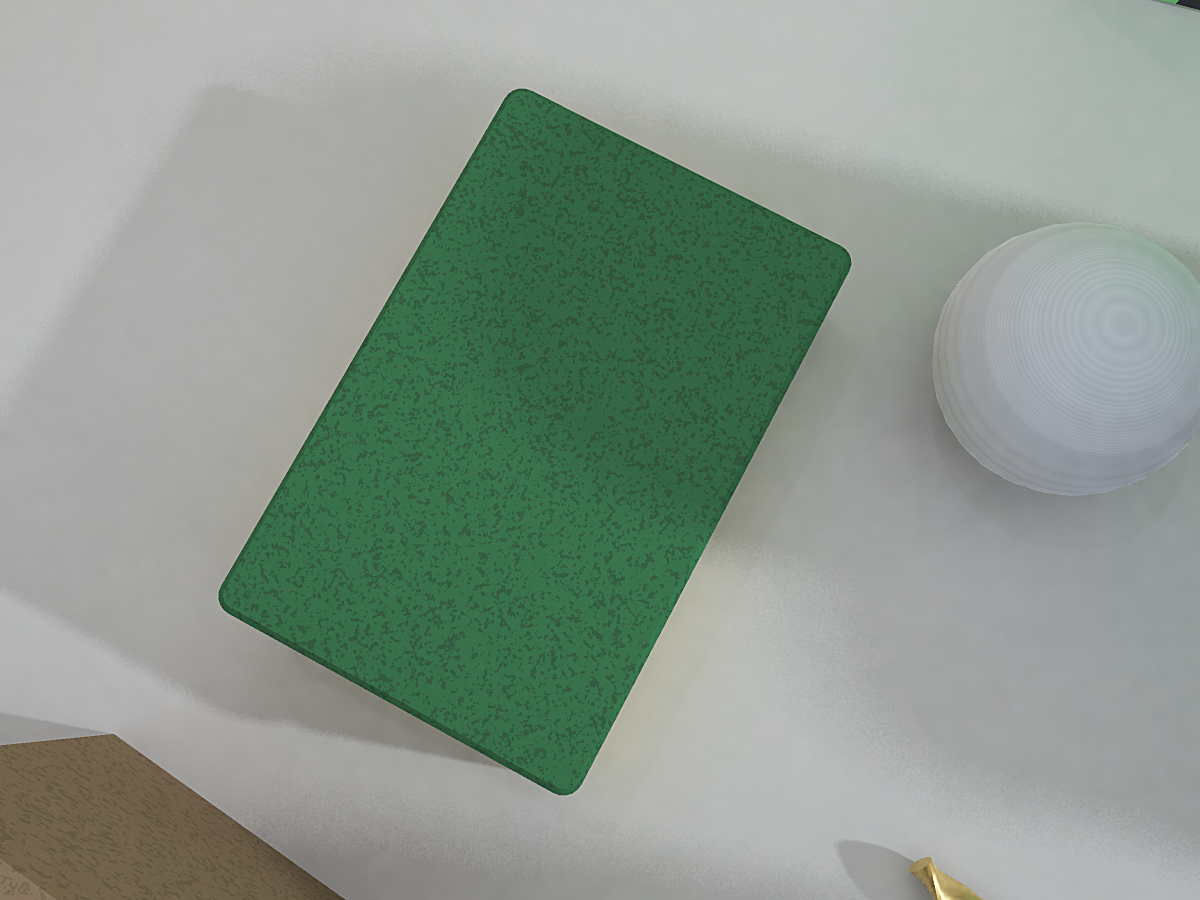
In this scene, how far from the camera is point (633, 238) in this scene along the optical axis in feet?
0.665

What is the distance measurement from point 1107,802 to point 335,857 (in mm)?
127

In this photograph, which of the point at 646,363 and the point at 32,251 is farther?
the point at 32,251

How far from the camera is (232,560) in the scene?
0.737 ft

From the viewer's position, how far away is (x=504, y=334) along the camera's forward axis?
0.200 metres

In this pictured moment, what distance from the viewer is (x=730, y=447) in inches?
7.76

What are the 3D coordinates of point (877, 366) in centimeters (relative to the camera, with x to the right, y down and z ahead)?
(4.8, -1.5, 23.0)

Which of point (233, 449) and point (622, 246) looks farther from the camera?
point (233, 449)

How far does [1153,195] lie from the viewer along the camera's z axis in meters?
0.235

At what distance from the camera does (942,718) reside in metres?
0.220

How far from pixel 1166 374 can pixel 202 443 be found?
0.509 ft

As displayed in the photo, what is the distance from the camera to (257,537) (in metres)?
0.195

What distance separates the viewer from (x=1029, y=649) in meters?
0.222

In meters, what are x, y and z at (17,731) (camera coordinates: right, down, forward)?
(-0.097, 0.047, 0.220)

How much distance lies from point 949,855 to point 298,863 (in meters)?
0.107

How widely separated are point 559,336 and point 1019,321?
6.8 cm
